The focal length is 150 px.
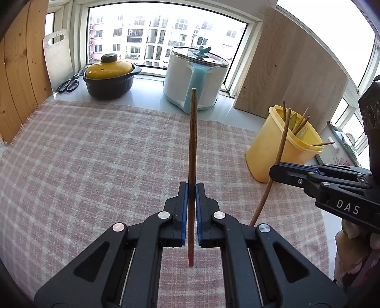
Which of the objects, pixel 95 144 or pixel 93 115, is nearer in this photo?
pixel 95 144

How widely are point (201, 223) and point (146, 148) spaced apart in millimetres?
232

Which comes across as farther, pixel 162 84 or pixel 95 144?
pixel 162 84

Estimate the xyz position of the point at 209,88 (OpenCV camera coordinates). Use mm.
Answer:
(48, -157, 355)

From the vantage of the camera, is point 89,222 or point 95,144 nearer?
point 89,222

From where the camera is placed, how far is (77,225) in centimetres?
15.1

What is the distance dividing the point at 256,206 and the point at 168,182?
0.177 metres

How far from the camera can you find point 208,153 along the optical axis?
313 mm

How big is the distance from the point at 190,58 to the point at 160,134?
0.627 feet

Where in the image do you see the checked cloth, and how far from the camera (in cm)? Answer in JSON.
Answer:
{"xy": [95, 154], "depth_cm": 24.1}

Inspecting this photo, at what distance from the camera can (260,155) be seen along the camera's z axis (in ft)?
0.900

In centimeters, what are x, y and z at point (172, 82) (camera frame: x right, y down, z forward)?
(-4.6, -17.7, 35.6)

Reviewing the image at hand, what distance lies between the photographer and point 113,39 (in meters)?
0.400

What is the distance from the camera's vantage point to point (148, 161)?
10.37 inches

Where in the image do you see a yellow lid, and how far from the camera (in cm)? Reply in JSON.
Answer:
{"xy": [110, 75], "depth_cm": 30.3}

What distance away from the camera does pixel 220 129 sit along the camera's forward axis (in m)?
0.377

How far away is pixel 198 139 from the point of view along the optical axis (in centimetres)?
33.4

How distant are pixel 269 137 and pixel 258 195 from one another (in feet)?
0.401

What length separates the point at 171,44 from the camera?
0.448m
